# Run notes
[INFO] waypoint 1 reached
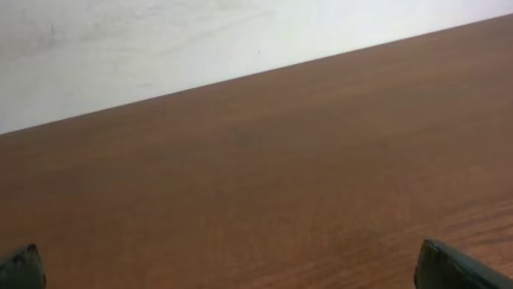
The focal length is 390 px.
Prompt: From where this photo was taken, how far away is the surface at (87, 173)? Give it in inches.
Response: 17.8 inches

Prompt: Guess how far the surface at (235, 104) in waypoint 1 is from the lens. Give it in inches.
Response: 21.5 inches

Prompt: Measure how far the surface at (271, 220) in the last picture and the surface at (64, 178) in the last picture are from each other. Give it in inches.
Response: 10.5 inches

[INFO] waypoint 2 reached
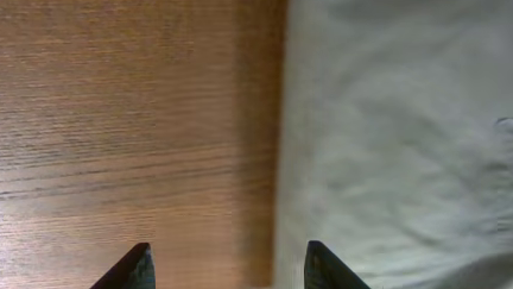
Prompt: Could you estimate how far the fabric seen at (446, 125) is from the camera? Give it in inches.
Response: 9.5 inches

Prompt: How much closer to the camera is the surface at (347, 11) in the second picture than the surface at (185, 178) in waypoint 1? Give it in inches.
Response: 8.8 inches

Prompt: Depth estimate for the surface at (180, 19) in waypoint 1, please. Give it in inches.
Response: 22.2 inches

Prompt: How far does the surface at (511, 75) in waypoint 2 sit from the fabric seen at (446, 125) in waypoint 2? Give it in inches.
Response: 1.8 inches

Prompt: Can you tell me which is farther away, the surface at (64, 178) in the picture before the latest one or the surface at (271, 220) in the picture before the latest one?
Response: the surface at (64, 178) in the picture before the latest one

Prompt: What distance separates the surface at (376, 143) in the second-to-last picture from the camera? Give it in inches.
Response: 16.9 inches

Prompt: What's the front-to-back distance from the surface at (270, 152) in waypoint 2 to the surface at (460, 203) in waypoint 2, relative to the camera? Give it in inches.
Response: 1.9 inches

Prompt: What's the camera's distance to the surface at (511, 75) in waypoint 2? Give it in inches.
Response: 9.2 inches

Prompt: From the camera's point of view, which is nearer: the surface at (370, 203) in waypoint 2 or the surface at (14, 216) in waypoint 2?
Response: the surface at (14, 216) in waypoint 2

